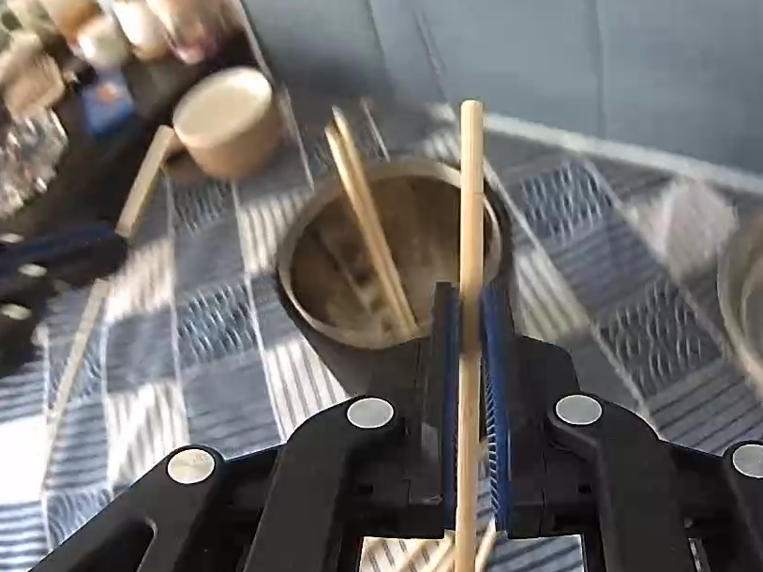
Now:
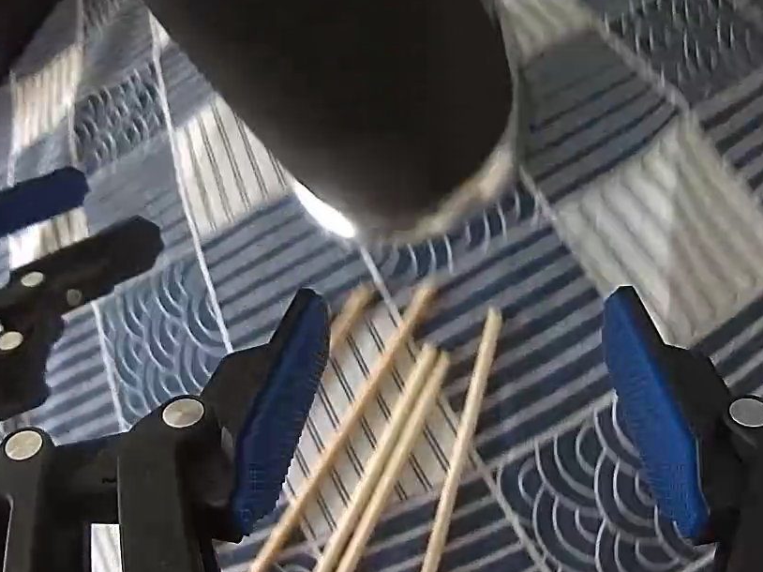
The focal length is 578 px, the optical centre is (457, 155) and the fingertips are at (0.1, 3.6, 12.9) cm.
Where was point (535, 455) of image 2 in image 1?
out of view
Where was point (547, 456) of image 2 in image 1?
out of view
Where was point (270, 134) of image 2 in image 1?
[351, 384]
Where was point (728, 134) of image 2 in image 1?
[670, 419]
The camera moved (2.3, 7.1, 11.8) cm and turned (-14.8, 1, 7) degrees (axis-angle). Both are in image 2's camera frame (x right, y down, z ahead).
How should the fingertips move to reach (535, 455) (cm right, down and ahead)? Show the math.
In image 1: out of view, so can't triangulate
Estimated depth ~ 18.4 cm
Right of the camera ~ 2.8 cm
Down from the camera ~ 10.7 cm
Offset = (right, down, depth) - fingertips = (2.8, 10.7, 18.4) - (0.1, 3.6, 12.9) = (2.7, 7.1, 5.5) cm
Between the fingers? no
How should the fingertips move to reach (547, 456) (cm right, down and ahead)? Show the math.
In image 1: out of view, so can't triangulate
Estimated depth ~ 18.3 cm
Right of the camera ~ 3.2 cm
Down from the camera ~ 10.7 cm
Offset = (right, down, depth) - fingertips = (3.2, 10.7, 18.3) - (0.1, 3.6, 12.9) = (3.1, 7.1, 5.4) cm
Between the fingers? no
